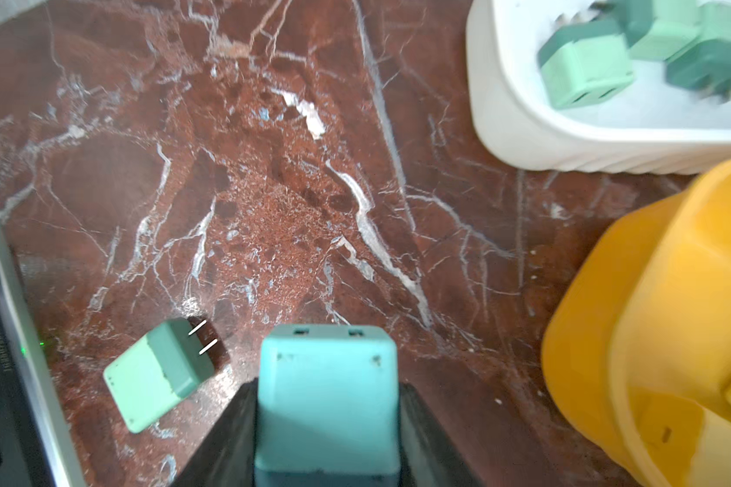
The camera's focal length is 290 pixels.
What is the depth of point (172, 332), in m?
0.170
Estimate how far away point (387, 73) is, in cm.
22.8
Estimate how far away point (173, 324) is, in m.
0.175
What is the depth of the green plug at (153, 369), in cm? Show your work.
Real size: about 4.1 cm
Endpoints: (133, 344), (179, 402)
Size in pixels = sqrt((179 - 133)^2 + (402 - 344)^2) = 74 px
Distance from the camera = focal length * real size / size in pixels = 290 * 4.1 / 74 = 16.1 cm
